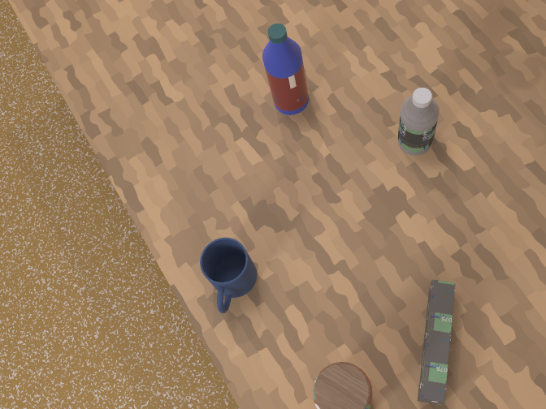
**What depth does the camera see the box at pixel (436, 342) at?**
946 millimetres

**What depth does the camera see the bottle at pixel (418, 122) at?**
1015 millimetres

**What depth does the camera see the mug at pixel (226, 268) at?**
1081 millimetres

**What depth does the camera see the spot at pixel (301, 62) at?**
1060 millimetres

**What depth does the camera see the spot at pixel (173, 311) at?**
1913 millimetres

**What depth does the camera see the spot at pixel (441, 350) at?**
941 millimetres

